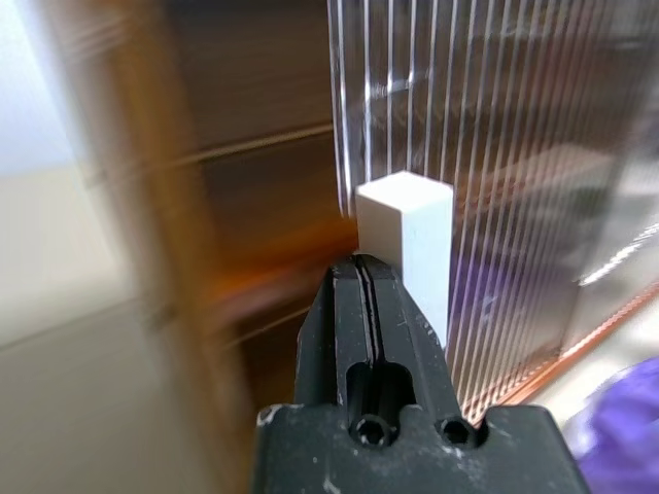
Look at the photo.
The direct distance between the handle at (x=407, y=242) and the surface at (x=286, y=184) works out to 36 mm.
The distance between the lens and the surface at (x=244, y=124) is 97 mm.
For the surface at (x=536, y=261) versus the handle at (x=407, y=242), the deeper object is the surface at (x=536, y=261).
The range from the camera to the surface at (x=538, y=436) is 57 mm.
Measured point to point, the surface at (x=538, y=436) and the surface at (x=277, y=113) are 86 mm apart.
